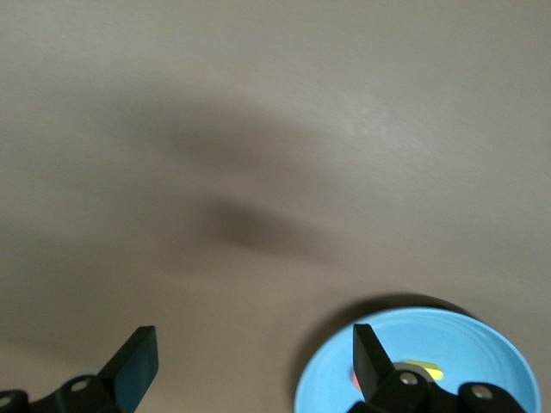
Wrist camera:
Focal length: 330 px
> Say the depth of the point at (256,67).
0.246 m
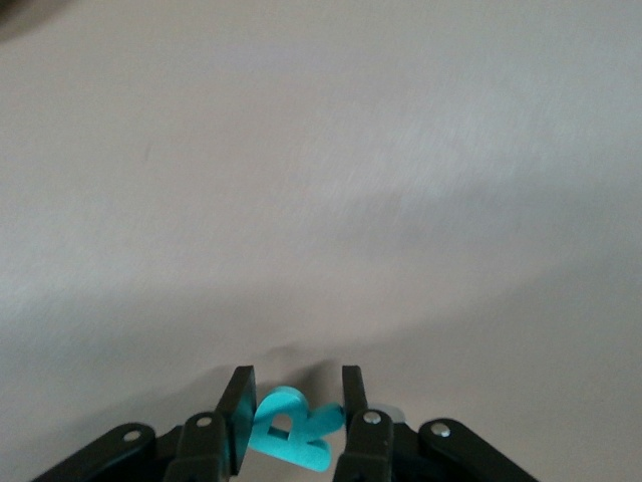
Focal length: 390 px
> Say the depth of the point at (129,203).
0.175 m
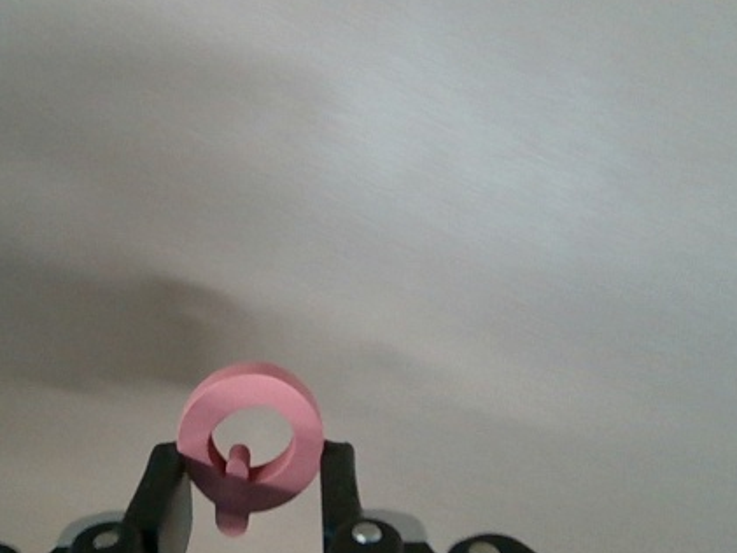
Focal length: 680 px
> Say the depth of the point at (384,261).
0.220 m
